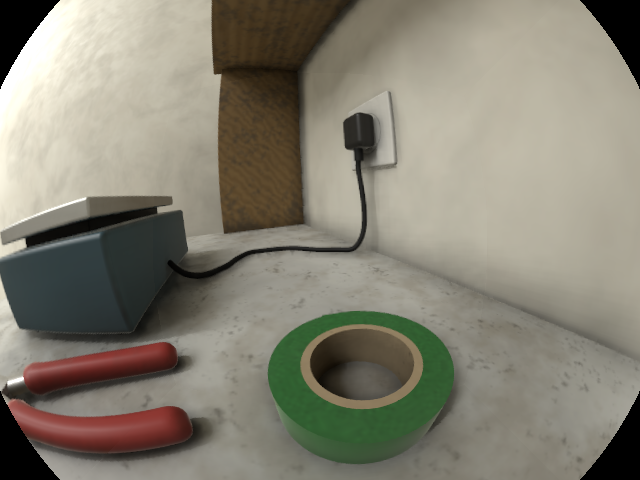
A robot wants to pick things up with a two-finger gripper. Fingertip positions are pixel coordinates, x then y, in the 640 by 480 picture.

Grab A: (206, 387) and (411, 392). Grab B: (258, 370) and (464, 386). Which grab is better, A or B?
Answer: B

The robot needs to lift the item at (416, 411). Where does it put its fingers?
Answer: [[254, 368], [467, 379]]

